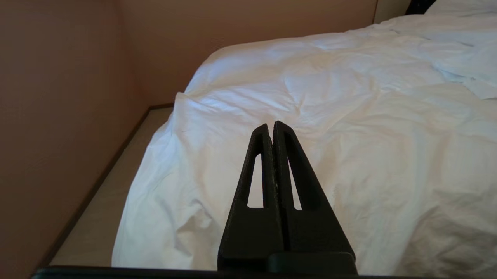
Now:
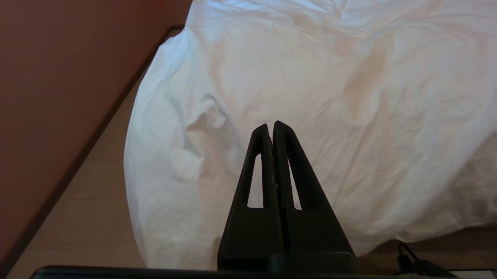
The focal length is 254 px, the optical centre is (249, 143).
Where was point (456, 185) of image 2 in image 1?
[406, 261]
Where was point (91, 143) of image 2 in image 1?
[66, 230]
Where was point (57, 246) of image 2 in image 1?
out of view
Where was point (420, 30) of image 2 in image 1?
[358, 133]
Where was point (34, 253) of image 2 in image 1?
out of view
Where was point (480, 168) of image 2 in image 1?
[420, 246]
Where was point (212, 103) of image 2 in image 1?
[199, 206]
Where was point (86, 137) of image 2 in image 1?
[62, 224]
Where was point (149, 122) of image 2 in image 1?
[142, 223]
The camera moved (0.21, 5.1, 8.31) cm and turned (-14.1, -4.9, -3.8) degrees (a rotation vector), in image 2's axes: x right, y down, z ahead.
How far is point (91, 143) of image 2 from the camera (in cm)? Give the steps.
Same point in image 1: (66, 230)
Lens distortion: small
Without the rotation = (66, 230) rotated by (14.1, 4.9, 3.8) degrees = (101, 151)
Shift in x = 101 - 91 = 10 px
Pixels from centre = 101 - 249 = -148 px
Depth = (focal length * move right - pixels from centre * move ahead) / shift = (254 * 0.21 - (-148) * 8.31) / 10 = (53.34 - (-1229.88)) / 10 = 1283.22 / 10 = 128.3 cm
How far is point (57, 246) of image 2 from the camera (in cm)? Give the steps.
Same point in image 1: out of view, so can't triangulate
Estimated depth: about 90.3 cm
